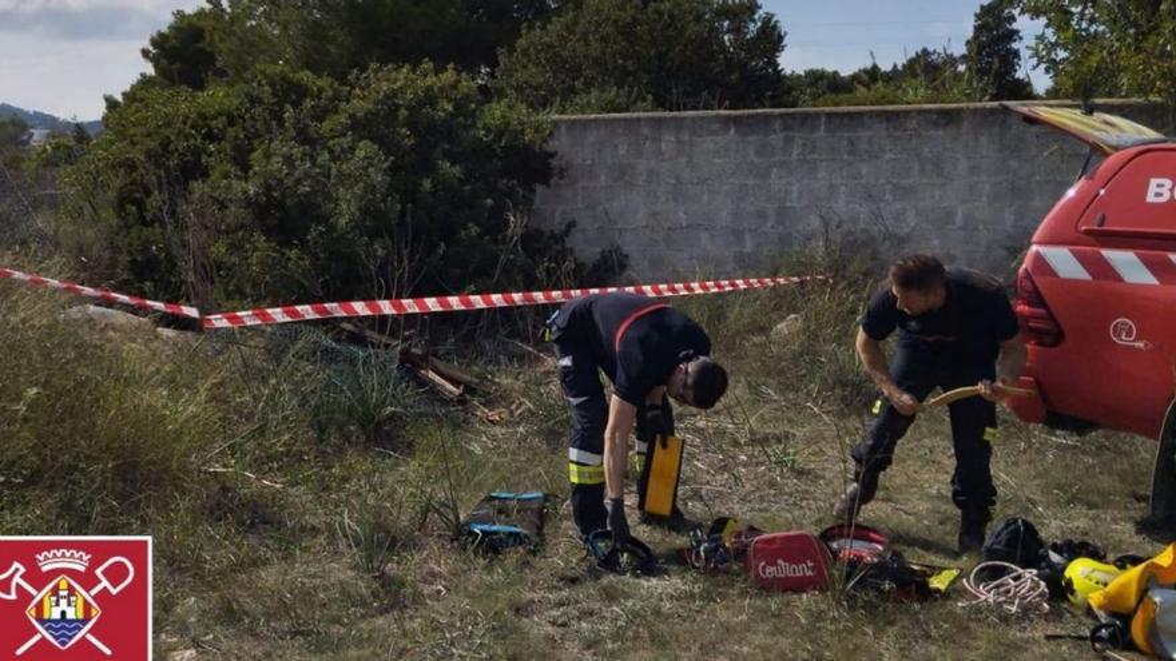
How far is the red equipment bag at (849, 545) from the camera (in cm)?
514.1
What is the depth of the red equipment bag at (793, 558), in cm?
485.2
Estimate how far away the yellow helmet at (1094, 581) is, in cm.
469.1
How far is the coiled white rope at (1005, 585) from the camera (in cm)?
477.7
